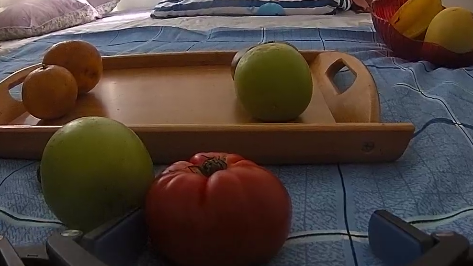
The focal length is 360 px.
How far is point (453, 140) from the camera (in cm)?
23.0
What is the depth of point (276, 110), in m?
0.261
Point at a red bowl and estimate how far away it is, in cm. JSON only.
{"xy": [417, 45], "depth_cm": 49.8}
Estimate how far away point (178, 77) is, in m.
0.404
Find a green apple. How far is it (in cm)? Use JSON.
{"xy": [94, 171], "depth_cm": 14.3}
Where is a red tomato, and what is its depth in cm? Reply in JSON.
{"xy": [218, 210], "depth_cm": 12.8}
